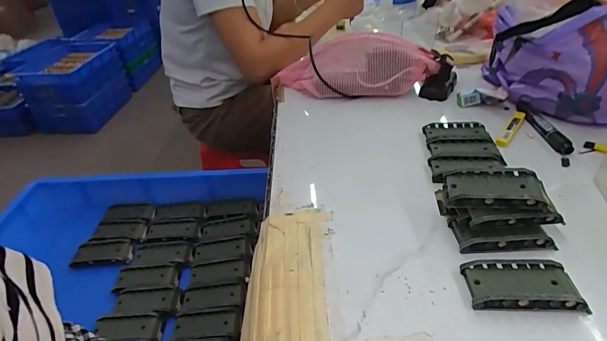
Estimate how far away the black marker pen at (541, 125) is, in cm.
54.0
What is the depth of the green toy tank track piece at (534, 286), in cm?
32.1
